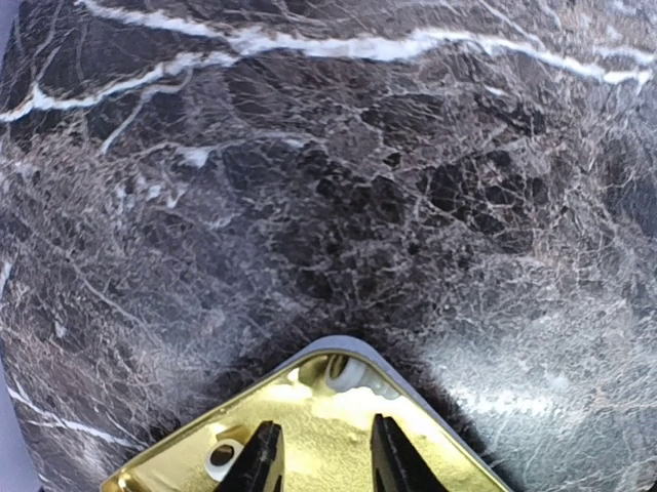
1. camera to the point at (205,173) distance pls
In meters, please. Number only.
0.105
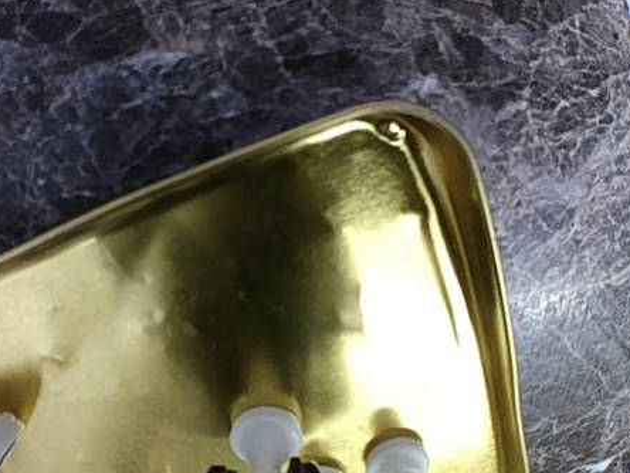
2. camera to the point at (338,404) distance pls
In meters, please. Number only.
0.103
